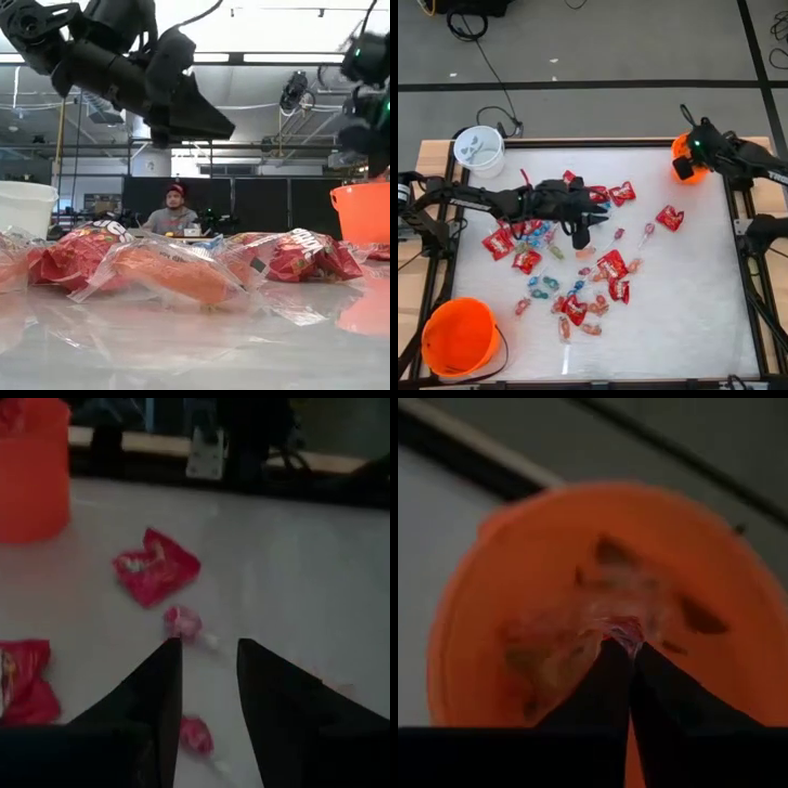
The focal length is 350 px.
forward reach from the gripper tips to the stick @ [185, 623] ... 16.9cm
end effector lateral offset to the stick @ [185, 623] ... left by 0.8cm
